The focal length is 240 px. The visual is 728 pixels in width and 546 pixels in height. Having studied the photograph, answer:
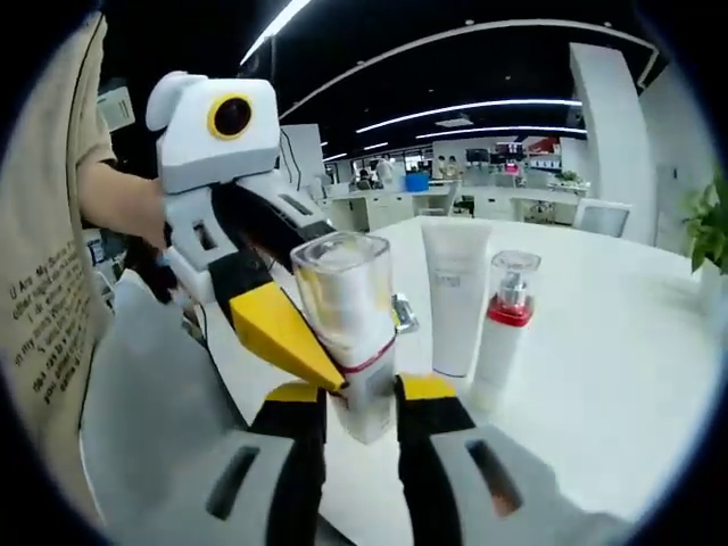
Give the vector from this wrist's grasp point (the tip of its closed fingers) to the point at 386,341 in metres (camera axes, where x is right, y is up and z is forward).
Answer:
(-0.003, 0.030, -0.043)

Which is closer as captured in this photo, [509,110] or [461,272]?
[461,272]

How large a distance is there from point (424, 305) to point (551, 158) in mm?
5427

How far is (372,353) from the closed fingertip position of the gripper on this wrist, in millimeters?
55

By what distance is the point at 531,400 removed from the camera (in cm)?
19.0

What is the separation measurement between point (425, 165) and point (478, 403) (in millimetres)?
5958

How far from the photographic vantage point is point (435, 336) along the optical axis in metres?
0.232

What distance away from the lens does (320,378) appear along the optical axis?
0.247 ft

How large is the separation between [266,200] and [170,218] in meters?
0.057

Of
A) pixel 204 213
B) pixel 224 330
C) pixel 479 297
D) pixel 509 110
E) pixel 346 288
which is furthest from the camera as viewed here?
pixel 509 110

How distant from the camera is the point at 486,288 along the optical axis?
0.608 feet

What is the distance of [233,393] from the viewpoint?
0.273 metres

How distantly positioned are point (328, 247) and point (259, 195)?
2.93 inches

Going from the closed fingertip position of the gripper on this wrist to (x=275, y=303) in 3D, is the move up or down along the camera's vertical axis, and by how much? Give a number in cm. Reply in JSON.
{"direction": "up", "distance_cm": 4.4}

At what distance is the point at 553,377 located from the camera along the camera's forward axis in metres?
0.206

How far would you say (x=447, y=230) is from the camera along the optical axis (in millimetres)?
191

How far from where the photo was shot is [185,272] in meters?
0.081

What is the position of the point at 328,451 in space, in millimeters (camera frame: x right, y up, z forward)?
(-34, -181, 190)

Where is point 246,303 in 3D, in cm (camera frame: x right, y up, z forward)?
(-4.1, -1.1, 7.8)

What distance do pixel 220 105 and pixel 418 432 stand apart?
16.6cm

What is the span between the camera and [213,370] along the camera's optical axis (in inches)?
12.70

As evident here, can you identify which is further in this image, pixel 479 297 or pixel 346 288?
pixel 479 297

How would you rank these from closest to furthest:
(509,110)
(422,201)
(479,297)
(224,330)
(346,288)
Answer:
(346,288)
(479,297)
(224,330)
(422,201)
(509,110)

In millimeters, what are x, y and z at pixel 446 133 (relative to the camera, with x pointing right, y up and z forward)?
(2040, 3351, 4843)

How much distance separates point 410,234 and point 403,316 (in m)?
0.594

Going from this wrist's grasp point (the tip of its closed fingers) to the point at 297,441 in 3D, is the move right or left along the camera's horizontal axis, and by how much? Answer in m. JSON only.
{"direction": "left", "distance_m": 0.031}

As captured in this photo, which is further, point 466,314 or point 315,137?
point 315,137
